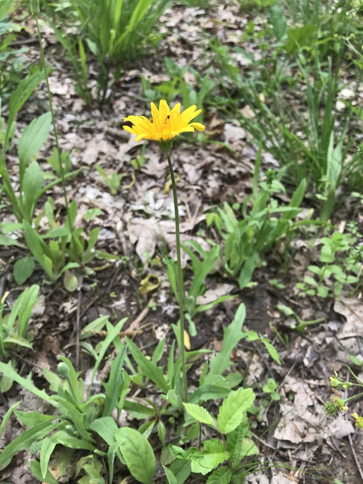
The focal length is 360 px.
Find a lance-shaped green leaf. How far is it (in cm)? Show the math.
Position in the image: (32, 140)
Opposite edges: (21, 186), (46, 113)
Size in pixels = sqrt((46 - 21)^2 + (186 - 113)^2) = 77 px
Actual size ≈ 6.3 cm
Distance = focal length * actual size / size in pixels = 360 * 6.3 / 77 = 29.5 cm
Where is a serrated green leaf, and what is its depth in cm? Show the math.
Position in the image: (235, 409)
Opposite edges: (220, 431), (248, 388)
Size in pixels = sqrt((248 - 220)^2 + (431 - 388)^2) = 51 px
Actual size ≈ 2.9 cm
Distance = focal length * actual size / size in pixels = 360 * 2.9 / 51 = 20.5 cm
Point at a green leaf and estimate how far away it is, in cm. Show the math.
Position in the image: (23, 95)
Opposite edges: (6, 139), (42, 68)
Size in pixels = sqrt((42 - 6)^2 + (139 - 68)^2) = 80 px
Actual size ≈ 5.9 cm
Distance = focal length * actual size / size in pixels = 360 * 5.9 / 80 = 26.6 cm
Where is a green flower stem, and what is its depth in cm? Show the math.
Position in the image: (179, 282)
Opposite edges: (168, 152), (187, 400)
Size in pixels = sqrt((187 - 168)^2 + (400 - 152)^2) = 249 px
Actual size ≈ 13.3 cm
Distance = focal length * actual size / size in pixels = 360 * 13.3 / 249 = 19.2 cm
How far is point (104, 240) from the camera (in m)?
0.333
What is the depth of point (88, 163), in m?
0.390
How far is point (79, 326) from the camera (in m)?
0.277
